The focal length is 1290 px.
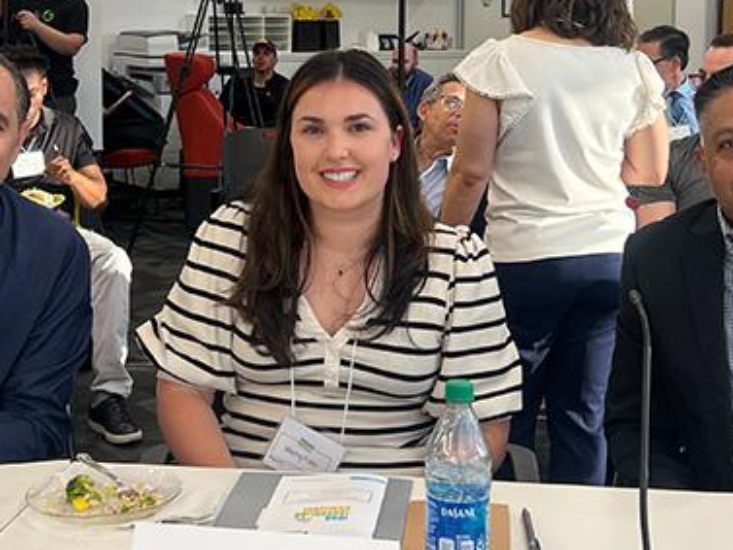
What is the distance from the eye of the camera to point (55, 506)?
5.61 feet

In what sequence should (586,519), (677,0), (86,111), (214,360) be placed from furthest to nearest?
(677,0), (86,111), (214,360), (586,519)

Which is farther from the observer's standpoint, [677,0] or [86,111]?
[677,0]

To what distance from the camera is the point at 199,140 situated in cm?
829

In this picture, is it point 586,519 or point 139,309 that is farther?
point 139,309

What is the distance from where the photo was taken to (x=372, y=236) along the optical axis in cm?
214

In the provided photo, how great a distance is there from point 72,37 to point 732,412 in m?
6.01

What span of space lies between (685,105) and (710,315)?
3827mm

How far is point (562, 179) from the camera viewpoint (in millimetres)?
2920

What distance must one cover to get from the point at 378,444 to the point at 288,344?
0.71 ft

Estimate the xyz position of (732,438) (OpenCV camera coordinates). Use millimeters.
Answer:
(559, 248, 2004)

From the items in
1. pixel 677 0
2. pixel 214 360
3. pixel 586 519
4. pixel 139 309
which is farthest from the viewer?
pixel 677 0

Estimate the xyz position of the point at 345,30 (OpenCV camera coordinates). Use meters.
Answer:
(-0.19, -2.15, 11.17)

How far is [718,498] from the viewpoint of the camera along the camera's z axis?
1.77 metres

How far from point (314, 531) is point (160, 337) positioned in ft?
2.04

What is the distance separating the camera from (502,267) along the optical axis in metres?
2.96

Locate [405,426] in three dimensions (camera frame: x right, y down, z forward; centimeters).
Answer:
(6, 24, 210)

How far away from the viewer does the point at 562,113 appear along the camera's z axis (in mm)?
2927

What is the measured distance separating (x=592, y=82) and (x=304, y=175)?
43.0 inches

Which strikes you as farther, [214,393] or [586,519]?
[214,393]

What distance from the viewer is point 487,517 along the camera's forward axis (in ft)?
4.81

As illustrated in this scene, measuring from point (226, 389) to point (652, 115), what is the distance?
4.77 feet

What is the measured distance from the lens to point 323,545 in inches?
57.2
